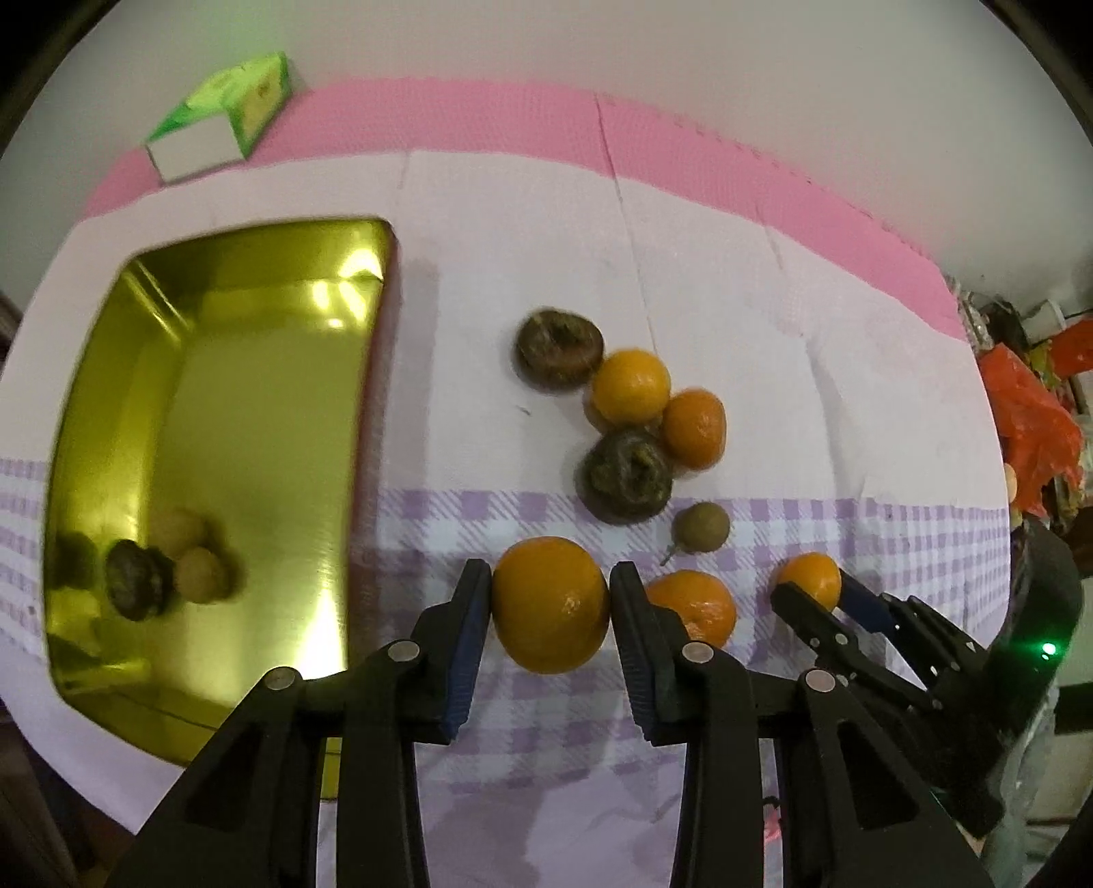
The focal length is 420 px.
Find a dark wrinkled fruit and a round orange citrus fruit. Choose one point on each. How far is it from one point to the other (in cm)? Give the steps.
Dark wrinkled fruit: pixel (559, 346), depth ≈ 18.5 cm
Round orange citrus fruit: pixel (632, 383), depth ≈ 17.6 cm
Difference across the image ≈ 3.6 cm
Depth difference = 18.5 - 17.6 = 0.9 cm
Total distance = sqrt(difference across the image^2 + depth difference^2) = sqrt(3.6^2 + 0.9^2) = 3.7 cm
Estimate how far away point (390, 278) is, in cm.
15.3
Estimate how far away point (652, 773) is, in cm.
16.0
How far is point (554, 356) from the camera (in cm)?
18.5
